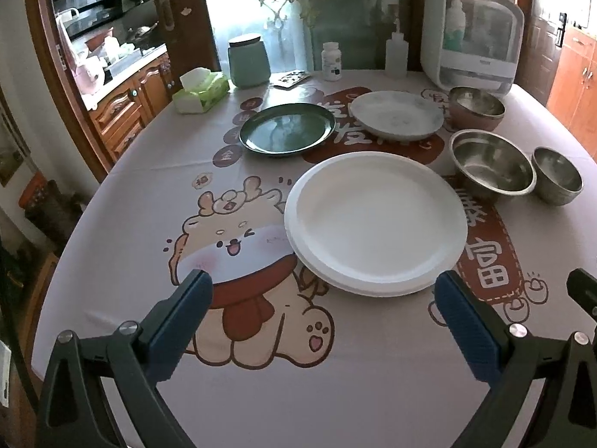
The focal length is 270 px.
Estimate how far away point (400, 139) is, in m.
0.422
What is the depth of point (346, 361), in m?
0.215
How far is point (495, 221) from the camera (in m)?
0.312
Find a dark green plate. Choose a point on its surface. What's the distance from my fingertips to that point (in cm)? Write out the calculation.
Where the fingertips would meet: pixel (320, 266), depth ≈ 13.1 cm
Dark green plate: pixel (285, 129), depth ≈ 47.5 cm
Ahead = object depth - fingertip depth = 47.5 - 13.1 = 34.4 cm
Right of the fingertips ≈ -6.5 cm
Down from the fingertips ≈ -15.9 cm
Distance = √(ahead² + right² + down²) = √(34.4² + (-6.5)² + (-15.9)²) = 38.5 cm
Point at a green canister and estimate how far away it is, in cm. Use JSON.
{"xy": [249, 65], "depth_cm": 62.0}
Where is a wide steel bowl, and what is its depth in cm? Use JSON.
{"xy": [495, 170], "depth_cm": 37.2}
